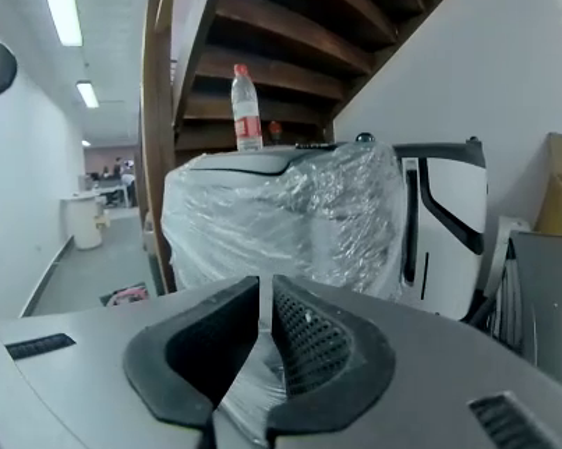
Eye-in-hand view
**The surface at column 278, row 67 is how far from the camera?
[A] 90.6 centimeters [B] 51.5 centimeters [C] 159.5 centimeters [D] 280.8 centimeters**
[A]

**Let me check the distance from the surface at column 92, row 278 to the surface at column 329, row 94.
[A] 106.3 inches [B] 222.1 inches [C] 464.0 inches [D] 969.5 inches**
[A]

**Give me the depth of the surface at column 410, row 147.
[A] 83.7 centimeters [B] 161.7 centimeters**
[A]

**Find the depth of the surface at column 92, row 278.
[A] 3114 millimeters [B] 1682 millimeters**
[B]

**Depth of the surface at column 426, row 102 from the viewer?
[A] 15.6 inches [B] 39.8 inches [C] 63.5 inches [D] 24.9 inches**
[B]

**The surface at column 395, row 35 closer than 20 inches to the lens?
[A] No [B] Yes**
[A]

